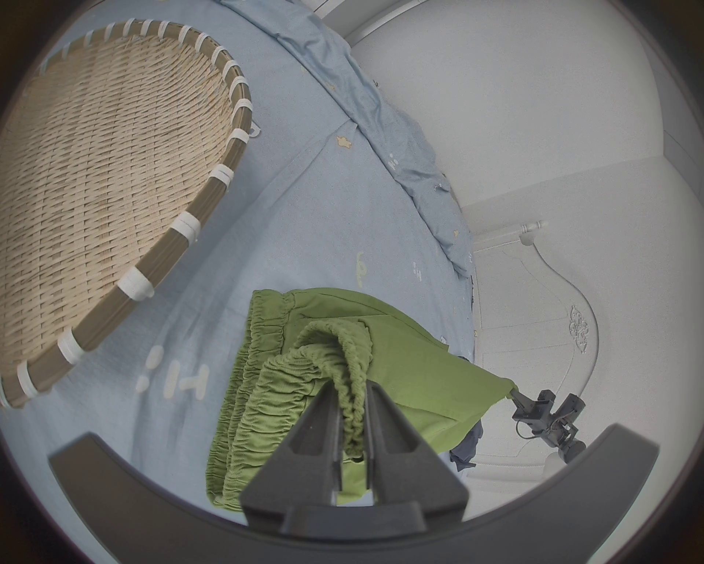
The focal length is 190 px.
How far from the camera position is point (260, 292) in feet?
0.48

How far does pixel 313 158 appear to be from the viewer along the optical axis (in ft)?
0.76

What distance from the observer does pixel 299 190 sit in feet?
0.67

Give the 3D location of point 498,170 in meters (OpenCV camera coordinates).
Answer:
(1.151, -0.883, 1.122)

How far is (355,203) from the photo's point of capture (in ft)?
0.94

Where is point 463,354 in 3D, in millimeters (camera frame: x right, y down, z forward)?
(430, 280, 646)

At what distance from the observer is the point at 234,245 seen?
0.14 metres

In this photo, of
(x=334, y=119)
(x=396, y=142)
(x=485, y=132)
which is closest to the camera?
(x=334, y=119)

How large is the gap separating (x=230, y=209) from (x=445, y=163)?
1.61 meters

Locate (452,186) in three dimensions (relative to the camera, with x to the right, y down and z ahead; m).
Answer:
(0.835, -0.802, 1.367)

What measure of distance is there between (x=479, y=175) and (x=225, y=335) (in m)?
1.79

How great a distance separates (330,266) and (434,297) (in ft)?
1.19

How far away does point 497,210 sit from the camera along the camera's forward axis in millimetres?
1236

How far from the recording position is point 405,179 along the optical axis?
1.490 feet

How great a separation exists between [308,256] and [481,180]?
1714 mm

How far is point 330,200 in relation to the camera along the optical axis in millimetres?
242

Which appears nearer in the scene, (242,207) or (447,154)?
(242,207)

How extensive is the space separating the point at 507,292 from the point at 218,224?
1.23 m

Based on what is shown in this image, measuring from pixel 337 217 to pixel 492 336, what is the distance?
1.01m

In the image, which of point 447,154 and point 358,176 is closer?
point 358,176

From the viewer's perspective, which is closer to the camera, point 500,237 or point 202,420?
point 202,420

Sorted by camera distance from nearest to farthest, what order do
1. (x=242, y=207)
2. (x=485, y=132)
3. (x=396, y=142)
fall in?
(x=242, y=207), (x=396, y=142), (x=485, y=132)

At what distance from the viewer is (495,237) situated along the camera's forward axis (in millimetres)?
1070
